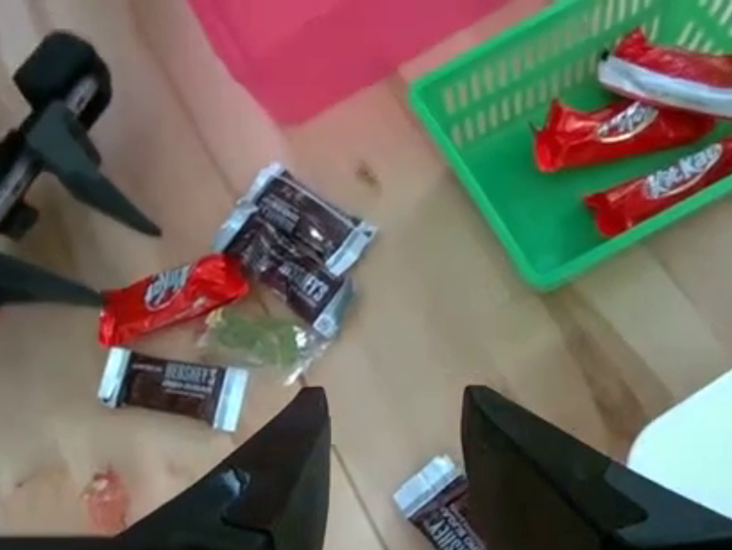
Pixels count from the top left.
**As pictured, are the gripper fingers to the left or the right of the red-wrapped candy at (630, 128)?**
Left

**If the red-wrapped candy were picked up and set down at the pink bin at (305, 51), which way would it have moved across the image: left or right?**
Left

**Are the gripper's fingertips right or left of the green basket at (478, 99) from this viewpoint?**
Left

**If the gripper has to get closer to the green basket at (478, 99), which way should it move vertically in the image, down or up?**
Up

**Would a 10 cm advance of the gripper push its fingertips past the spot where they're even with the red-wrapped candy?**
No

